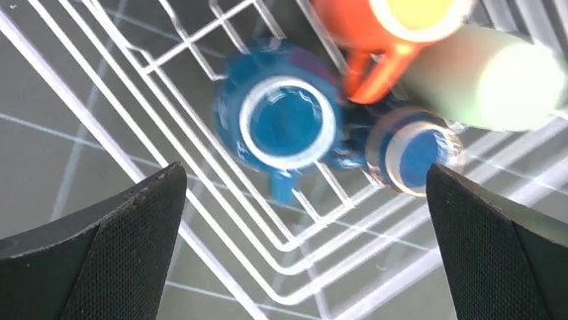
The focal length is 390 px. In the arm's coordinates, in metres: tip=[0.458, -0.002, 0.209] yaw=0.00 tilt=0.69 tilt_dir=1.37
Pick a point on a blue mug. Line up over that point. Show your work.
Blue mug: at (394, 140)
Where the gripper would land: (288, 139)
Gap right in the image: about 0.074 m
Gap up in the image: about -0.013 m
Image right, in the arm's axes = (cos(yaw), sin(yaw)) = (cos(0.00), sin(0.00)) = (1.000, 0.000)
Image up, in the arm's axes = (-sin(yaw), cos(yaw)) = (0.000, 1.000)
Move = gap right * image right + gap up * image up = 0.074 * (1.000, 0.000) + (-0.013) * (0.000, 1.000) = (0.074, -0.013) m
Goal = tip + move = (0.458, -0.002) + (0.074, -0.013) = (0.532, -0.015) m
Distance to move = sqrt(0.074^2 + (-0.013)^2) = 0.075 m
Lined up before the move (within 0.02 m)? 0.075 >= 0.02, so no
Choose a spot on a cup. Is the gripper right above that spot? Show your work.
Cup: at (484, 77)
Where the gripper would land: (288, 139)
Gap right in the image: about 0.118 m
Gap up in the image: about 0.030 m
Image right, in the arm's axes = (cos(yaw), sin(yaw)) = (cos(0.00), sin(0.00)) = (1.000, 0.000)
Image up, in the arm's axes = (-sin(yaw), cos(yaw)) = (0.000, 1.000)
Move = gap right * image right + gap up * image up = 0.118 * (1.000, 0.000) + 0.030 * (0.000, 1.000) = (0.118, 0.030) m
Goal = tip + move = (0.458, -0.002) + (0.118, 0.030) = (0.576, 0.028) m
Distance to move = sqrt(0.118^2 + 0.030^2) = 0.122 m
Lined up (within 0.02 m)? 0.122 >= 0.02, so no
